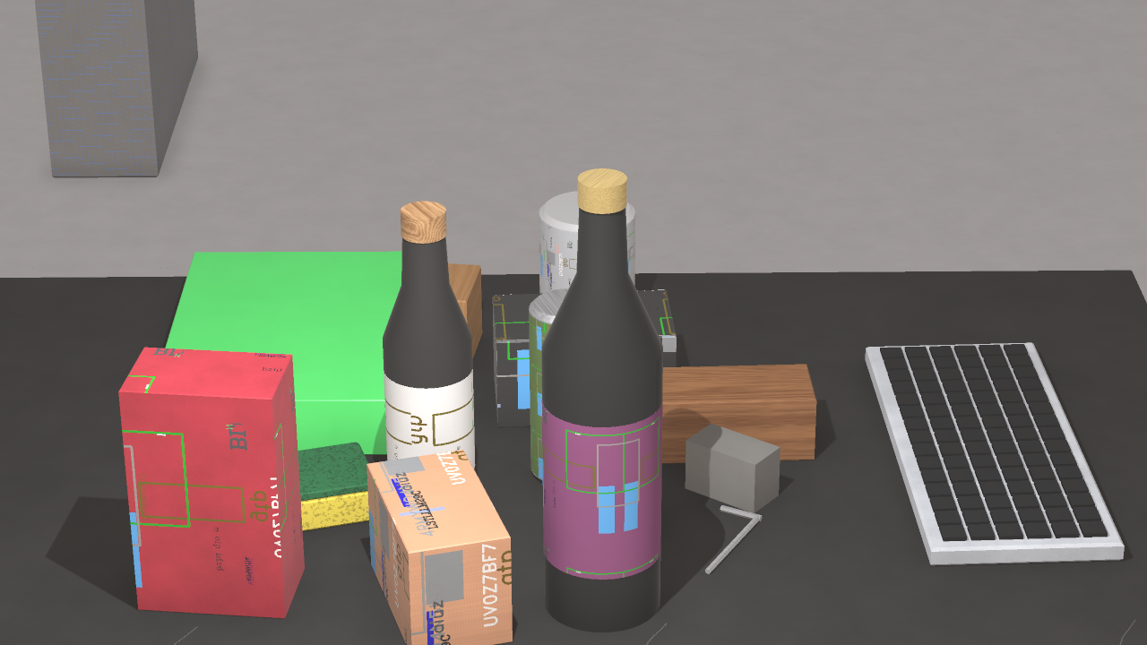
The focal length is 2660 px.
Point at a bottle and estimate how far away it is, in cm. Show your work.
Position in the image: (427, 348)
Edge pixels: (423, 201), (430, 453)
Size in the image = √((430 - 423)² + (453 - 201)²) = 252 px
Real size ≈ 17.2 cm
Distance from the camera = focal length · real size / size in the image = 2660 · 17.2 / 252 = 181.6 cm
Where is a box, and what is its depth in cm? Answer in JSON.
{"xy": [440, 551], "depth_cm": 165.6}
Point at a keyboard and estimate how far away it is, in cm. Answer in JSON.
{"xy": [989, 456], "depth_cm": 188.2}
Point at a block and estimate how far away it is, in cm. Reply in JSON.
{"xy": [740, 407], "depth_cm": 189.0}
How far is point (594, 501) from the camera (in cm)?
166.8
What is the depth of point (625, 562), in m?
1.691
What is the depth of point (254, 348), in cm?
197.5
